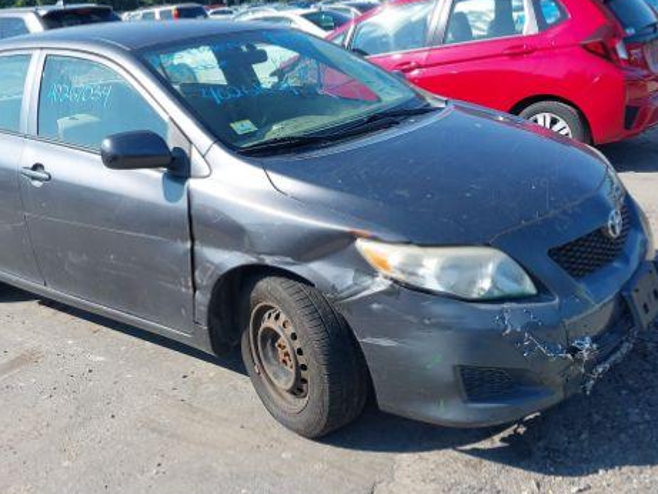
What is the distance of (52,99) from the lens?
424cm

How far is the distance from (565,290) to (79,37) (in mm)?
2825

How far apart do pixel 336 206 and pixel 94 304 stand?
1651 mm

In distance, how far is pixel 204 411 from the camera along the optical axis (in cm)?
375

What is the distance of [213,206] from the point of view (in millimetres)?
3420

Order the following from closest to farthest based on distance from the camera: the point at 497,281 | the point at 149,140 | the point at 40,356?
the point at 497,281
the point at 149,140
the point at 40,356

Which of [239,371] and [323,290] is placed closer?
[323,290]

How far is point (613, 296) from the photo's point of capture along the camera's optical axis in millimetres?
3160

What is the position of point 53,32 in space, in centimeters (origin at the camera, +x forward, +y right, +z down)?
(463, -159, -124)

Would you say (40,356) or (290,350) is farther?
(40,356)

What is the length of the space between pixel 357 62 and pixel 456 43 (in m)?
3.12

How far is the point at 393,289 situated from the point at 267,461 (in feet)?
3.09

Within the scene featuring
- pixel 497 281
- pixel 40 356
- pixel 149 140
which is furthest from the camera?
pixel 40 356

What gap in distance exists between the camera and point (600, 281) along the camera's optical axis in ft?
10.4

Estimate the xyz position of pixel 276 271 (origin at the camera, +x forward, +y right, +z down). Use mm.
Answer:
(3328, -217, 102)

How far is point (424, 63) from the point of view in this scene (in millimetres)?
7564

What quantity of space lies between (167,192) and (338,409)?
1214 millimetres

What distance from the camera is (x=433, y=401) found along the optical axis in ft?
9.93

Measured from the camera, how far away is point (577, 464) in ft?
10.3

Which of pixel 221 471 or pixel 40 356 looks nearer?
pixel 221 471

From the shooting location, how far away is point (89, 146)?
3.97 metres

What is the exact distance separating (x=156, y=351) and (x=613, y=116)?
4.38 m

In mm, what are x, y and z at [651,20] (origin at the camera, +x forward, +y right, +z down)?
(7194, 2813, -1976)
